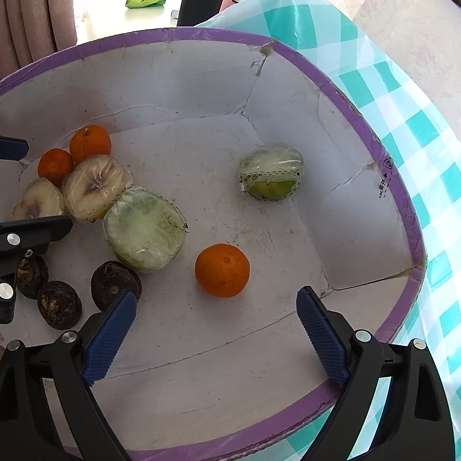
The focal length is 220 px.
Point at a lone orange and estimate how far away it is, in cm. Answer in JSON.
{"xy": [221, 270], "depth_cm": 15.5}
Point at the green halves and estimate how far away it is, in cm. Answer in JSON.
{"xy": [146, 233], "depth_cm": 15.3}
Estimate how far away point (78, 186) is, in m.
0.156
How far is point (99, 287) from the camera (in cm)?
14.2
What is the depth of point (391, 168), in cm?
12.1
